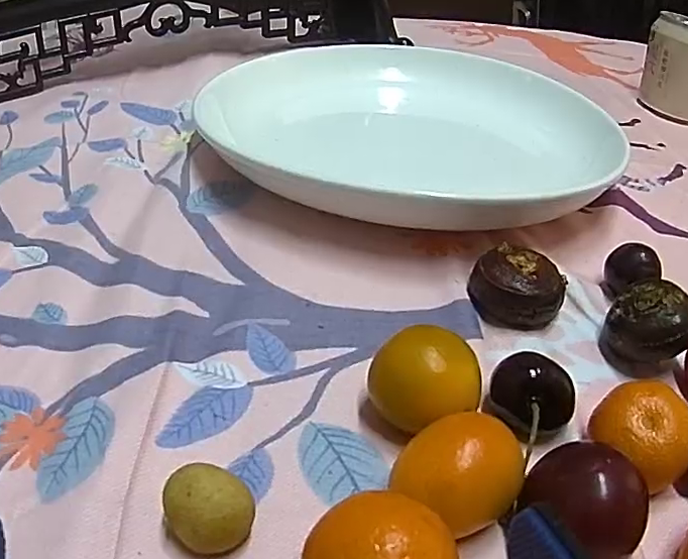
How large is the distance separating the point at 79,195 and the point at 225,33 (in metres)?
0.277

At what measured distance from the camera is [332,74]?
0.440 metres

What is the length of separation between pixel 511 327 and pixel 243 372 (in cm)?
11.0

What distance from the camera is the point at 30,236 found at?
0.286m

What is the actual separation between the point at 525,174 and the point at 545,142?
0.057 m

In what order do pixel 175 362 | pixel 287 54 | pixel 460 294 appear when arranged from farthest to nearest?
pixel 287 54
pixel 460 294
pixel 175 362

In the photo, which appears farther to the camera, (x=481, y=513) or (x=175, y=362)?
(x=175, y=362)

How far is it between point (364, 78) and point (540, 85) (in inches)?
5.06

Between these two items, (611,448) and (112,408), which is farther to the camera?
(112,408)

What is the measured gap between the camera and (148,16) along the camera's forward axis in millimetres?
462

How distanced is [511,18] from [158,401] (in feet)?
3.988

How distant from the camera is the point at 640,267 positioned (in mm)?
255

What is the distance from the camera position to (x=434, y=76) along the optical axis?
448 millimetres

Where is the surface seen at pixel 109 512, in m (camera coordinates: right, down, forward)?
(-0.069, 0.069, 0.166)

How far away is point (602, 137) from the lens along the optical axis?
0.356 metres

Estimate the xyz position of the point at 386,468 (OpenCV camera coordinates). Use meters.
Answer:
(0.014, 0.059, 0.190)

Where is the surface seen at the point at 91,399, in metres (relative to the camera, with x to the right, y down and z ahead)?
(-0.088, 0.042, 0.202)

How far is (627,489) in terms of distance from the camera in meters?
0.151

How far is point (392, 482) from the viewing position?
164mm

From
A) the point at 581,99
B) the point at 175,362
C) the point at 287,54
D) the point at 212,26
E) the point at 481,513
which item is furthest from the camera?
the point at 212,26

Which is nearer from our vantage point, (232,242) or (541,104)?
(232,242)

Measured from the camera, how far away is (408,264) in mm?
278

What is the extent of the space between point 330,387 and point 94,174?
0.689 ft
